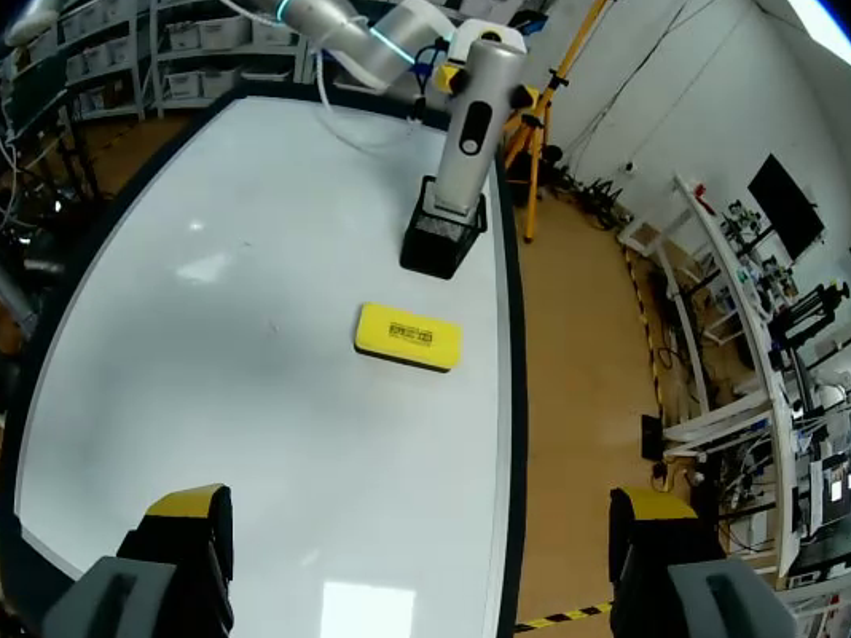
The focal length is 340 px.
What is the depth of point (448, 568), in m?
0.276
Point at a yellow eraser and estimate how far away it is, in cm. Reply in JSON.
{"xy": [389, 332], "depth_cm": 34.2}
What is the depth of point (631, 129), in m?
1.773
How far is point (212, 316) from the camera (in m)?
0.316
